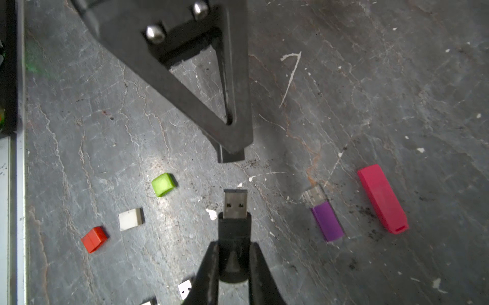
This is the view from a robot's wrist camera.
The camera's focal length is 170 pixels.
- Is the pink USB drive seen at x=382, y=197 small enough across to fit a 1 cm opening? Return a boolean.
- false
- Next: the small black cover or the white cap seen at x=130, y=219, which is closer to the camera? Tell me briefly.
- That's the small black cover.
- How much distance separates the camera from the green cap seen at x=163, y=184, in cm? Tell me briefly.
- 17.4 cm.
